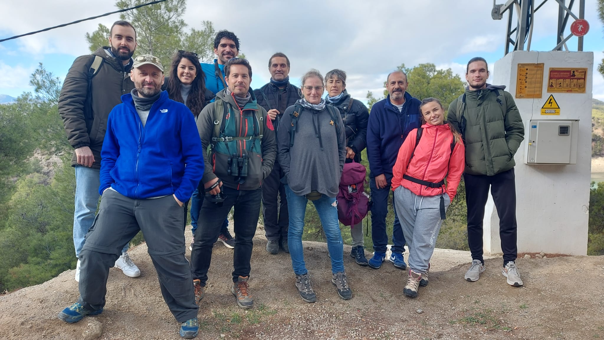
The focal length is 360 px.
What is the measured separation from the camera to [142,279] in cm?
382

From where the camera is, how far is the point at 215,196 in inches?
119

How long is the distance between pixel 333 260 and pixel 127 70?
2782 mm

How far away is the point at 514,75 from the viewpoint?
17.1ft

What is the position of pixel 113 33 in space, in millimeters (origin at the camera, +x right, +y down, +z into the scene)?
(-1800, -1301, 3418)

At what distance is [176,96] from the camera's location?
11.9 feet

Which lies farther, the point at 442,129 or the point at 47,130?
the point at 47,130

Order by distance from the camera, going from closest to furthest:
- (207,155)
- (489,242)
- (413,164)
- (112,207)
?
1. (112,207)
2. (207,155)
3. (413,164)
4. (489,242)

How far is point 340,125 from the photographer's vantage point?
3652mm

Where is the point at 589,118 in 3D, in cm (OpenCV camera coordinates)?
(405, -73, 505)

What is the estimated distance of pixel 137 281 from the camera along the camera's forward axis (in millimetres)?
3760

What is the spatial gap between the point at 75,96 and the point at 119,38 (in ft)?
2.23

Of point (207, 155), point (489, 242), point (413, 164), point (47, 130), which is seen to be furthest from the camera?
point (47, 130)

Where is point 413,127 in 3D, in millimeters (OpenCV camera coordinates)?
(1265, -477, 4055)

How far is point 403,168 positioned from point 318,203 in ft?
3.30

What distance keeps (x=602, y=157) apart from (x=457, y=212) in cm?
5258

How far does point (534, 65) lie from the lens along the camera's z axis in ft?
16.9

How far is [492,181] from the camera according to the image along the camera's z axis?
155 inches

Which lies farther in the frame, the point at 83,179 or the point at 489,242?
the point at 489,242

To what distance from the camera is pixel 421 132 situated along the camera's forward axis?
376 cm

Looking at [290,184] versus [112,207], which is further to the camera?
[290,184]

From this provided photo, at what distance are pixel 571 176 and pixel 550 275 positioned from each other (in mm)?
1816

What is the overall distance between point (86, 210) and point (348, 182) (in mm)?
2640
